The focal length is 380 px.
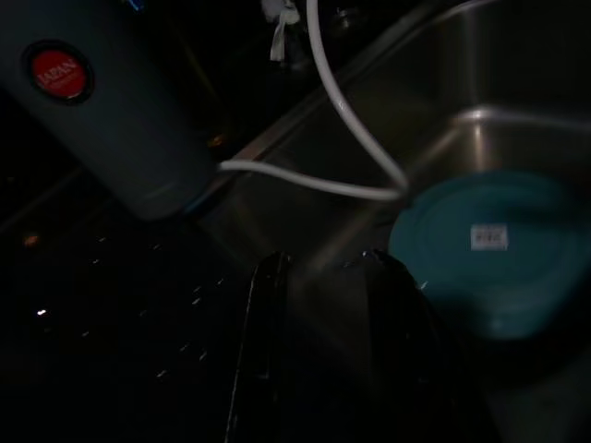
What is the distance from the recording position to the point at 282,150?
40.7 centimetres

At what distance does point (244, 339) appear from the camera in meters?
0.071

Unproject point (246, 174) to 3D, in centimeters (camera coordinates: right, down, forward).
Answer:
(-5.4, -4.6, 38.2)

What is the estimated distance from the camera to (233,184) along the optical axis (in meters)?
0.378

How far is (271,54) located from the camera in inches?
19.82

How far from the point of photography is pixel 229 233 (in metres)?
0.374

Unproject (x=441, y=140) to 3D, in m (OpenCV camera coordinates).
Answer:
(0.197, -0.110, 0.519)

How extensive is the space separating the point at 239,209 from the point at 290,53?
251mm

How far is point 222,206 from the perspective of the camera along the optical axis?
14.85 inches

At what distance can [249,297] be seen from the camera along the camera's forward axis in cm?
8.4

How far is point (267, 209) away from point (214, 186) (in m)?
0.063

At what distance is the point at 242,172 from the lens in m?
0.379

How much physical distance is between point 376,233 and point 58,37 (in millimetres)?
346

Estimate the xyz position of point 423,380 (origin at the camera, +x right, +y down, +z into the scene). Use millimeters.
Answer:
(22, 29, 66)

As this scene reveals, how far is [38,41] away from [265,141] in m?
0.208

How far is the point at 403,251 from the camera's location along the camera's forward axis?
375 millimetres
